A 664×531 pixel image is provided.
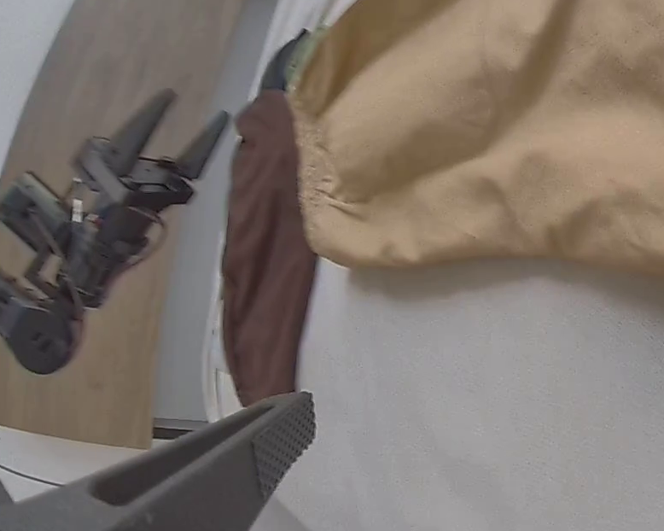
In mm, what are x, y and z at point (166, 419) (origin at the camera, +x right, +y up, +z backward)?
(-358, -321, -970)

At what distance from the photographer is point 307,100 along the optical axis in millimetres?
377

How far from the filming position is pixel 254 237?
1.792 feet

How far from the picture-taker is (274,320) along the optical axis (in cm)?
52.4

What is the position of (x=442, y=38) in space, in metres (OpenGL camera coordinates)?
(0.060, 0.137, -0.241)

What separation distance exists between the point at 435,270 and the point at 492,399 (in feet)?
0.299

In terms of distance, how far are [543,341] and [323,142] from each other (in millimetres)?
232

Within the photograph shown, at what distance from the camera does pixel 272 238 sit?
0.533 metres

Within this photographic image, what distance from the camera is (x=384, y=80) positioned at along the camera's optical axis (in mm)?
285

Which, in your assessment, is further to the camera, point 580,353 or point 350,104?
point 350,104

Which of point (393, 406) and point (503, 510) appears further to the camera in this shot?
point (393, 406)

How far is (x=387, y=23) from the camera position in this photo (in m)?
0.301

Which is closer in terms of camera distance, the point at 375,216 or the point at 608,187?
the point at 608,187

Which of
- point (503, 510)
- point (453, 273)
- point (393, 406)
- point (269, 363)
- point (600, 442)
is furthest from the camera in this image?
point (269, 363)

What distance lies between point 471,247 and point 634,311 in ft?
0.299

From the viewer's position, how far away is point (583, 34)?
0.529 feet

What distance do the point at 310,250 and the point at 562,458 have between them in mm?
338

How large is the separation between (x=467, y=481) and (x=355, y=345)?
157 millimetres

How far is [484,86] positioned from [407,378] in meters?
0.189

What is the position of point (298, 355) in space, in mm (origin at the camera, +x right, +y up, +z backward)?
(-37, -92, -482)

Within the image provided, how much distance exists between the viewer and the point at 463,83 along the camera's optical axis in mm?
221

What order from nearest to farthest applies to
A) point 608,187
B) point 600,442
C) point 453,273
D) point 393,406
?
point 608,187 < point 600,442 < point 453,273 < point 393,406

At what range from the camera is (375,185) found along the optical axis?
29.9cm
